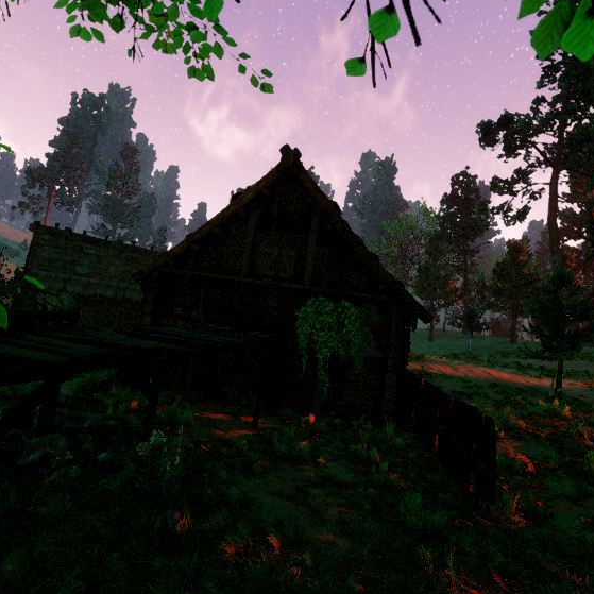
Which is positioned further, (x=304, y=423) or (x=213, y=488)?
(x=304, y=423)

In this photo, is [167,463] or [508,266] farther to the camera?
[508,266]

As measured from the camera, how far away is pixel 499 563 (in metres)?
3.40

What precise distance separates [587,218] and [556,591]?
69.3 metres

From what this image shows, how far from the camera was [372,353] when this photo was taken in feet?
33.1

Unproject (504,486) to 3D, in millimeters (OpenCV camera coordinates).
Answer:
(3457, 3143, 5987)

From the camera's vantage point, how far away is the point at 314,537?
3430 millimetres

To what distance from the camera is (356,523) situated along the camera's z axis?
4019 millimetres

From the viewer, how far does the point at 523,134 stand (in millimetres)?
33342

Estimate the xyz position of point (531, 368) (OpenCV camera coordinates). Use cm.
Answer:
(1795, 536, 2702)

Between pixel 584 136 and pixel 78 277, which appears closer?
pixel 78 277

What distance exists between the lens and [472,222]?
153ft

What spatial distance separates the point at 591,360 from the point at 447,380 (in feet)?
64.4

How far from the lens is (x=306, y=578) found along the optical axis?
2.90 m

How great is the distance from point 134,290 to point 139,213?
58.0 m

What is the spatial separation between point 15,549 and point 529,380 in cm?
2539

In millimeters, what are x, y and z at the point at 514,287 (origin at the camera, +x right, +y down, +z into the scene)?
(23932, -1190, 38302)

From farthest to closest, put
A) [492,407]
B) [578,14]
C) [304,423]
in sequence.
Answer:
[492,407]
[304,423]
[578,14]

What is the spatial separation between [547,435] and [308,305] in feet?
22.2

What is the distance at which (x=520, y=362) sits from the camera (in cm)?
2938

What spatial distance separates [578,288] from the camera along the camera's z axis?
57.3 ft

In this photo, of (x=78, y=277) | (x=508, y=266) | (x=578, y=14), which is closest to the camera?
(x=578, y=14)

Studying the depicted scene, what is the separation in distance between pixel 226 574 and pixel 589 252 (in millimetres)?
73944
